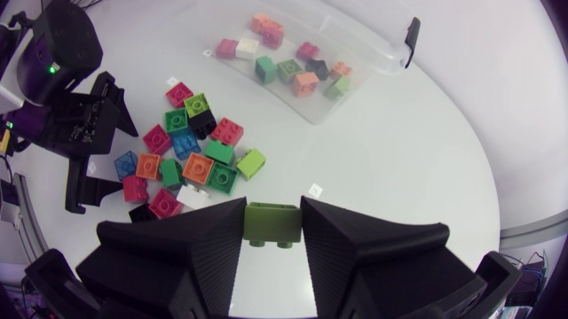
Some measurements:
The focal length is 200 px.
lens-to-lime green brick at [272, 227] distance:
10 centimeters
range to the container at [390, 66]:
13 centimeters
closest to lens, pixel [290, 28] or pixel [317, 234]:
pixel [317, 234]
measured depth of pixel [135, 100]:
27 centimeters
